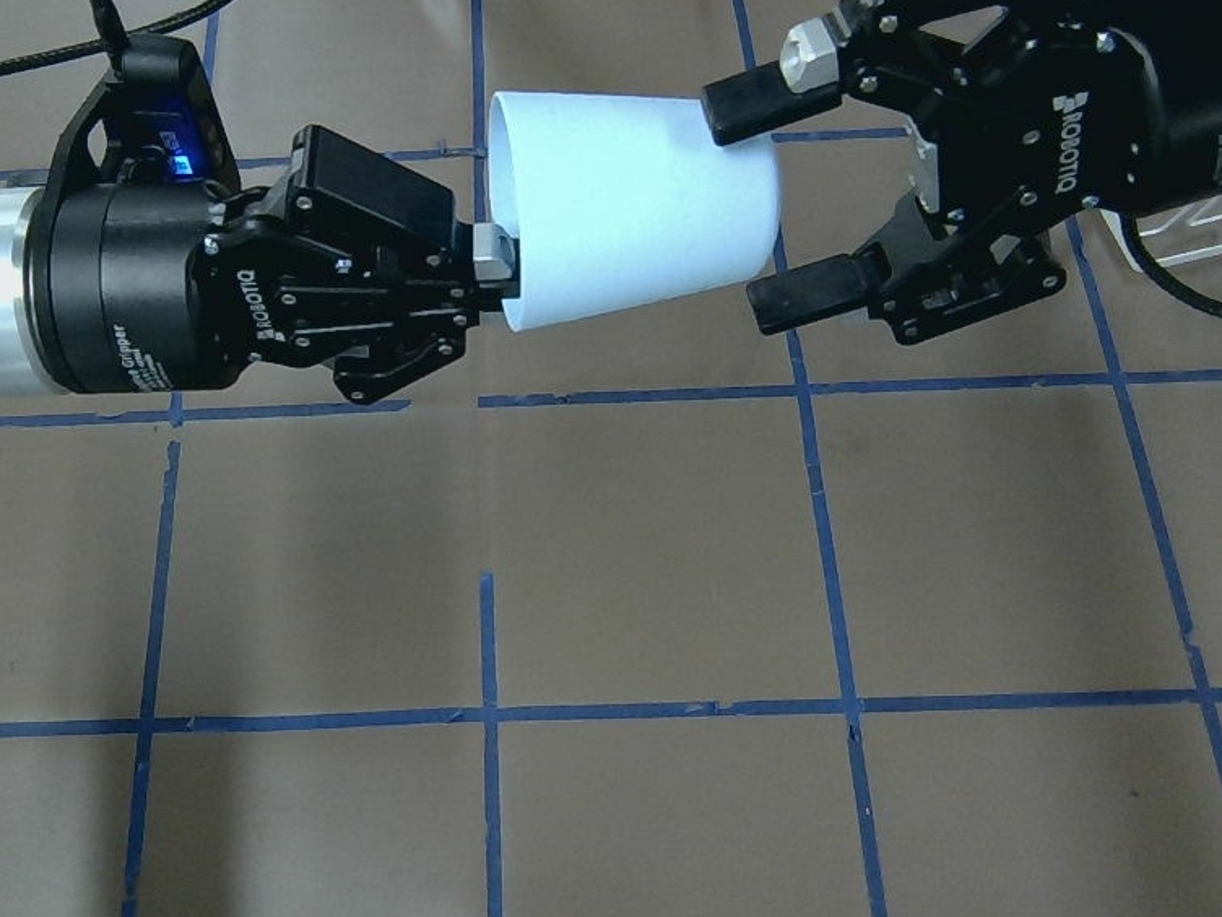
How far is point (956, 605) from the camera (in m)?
0.80
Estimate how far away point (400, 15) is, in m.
1.05
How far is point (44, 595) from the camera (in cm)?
83.7
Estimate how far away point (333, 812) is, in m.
0.77
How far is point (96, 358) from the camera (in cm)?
38.5
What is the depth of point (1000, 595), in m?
0.80
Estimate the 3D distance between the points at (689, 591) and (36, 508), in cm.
49.3
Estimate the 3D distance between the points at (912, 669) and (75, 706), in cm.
58.3
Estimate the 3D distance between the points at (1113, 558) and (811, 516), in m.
0.21
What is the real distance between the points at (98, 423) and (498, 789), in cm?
41.9
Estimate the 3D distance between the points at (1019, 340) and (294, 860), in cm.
66.0
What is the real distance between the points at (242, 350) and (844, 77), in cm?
22.6
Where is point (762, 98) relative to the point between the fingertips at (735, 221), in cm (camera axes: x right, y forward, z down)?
-0.3, -4.7, -2.8
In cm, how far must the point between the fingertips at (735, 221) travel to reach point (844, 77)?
6.5
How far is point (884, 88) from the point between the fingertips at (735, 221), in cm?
6.7
